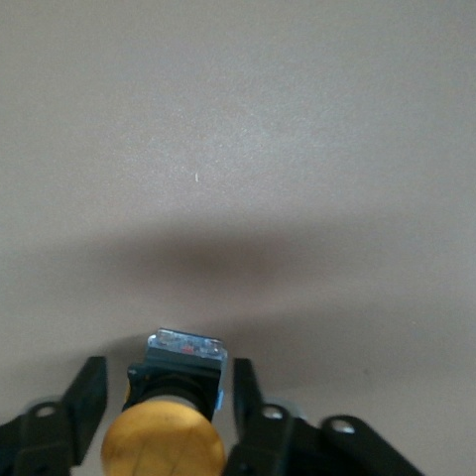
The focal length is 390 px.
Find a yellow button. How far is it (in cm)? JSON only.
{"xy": [159, 438], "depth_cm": 11.5}
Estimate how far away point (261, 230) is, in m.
0.184
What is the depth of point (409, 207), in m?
0.178
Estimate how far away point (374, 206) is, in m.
0.179
